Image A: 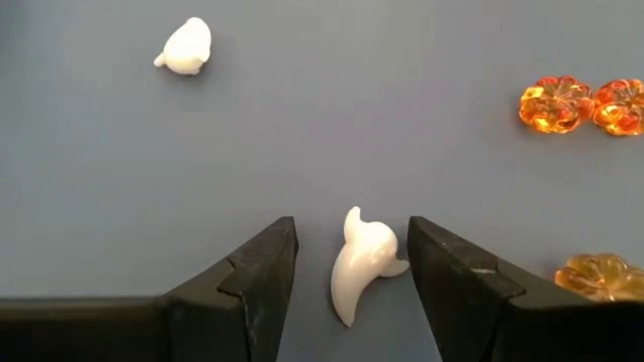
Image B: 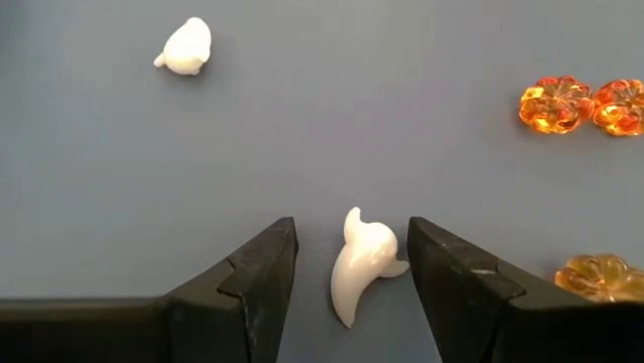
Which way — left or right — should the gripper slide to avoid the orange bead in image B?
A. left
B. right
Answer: A
